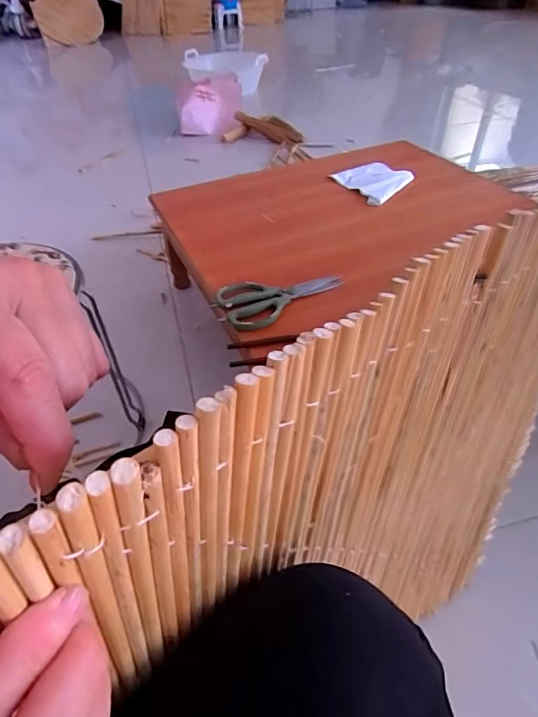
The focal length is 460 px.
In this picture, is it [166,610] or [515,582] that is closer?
[166,610]

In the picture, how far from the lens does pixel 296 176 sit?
102.1cm

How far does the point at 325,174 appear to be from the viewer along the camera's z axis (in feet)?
3.374

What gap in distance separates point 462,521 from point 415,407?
279 millimetres

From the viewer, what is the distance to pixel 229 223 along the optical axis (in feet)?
2.906

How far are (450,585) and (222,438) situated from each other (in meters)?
0.546

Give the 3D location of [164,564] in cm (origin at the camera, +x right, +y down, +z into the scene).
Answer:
(-3.9, 7.6, 17.4)

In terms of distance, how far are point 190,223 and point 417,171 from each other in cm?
50.0

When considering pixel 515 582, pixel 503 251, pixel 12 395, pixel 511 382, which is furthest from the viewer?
pixel 515 582

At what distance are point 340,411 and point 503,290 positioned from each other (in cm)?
13.9

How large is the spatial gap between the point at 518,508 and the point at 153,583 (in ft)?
2.228

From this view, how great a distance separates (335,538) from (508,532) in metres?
0.500

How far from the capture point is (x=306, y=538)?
271mm

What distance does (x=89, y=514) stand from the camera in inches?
4.96

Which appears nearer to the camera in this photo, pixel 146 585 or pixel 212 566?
pixel 146 585

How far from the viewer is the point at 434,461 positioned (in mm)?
360

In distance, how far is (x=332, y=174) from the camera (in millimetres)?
1012

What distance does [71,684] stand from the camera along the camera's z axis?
0.399ft

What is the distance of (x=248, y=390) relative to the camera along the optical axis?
5.62 inches

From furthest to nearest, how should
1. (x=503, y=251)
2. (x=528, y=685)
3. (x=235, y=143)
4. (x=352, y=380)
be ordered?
(x=235, y=143)
(x=528, y=685)
(x=503, y=251)
(x=352, y=380)

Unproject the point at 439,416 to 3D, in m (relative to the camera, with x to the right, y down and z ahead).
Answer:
(0.114, 0.038, 0.317)

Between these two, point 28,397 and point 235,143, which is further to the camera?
point 235,143

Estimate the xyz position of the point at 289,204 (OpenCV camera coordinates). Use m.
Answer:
(0.042, -0.316, 0.925)
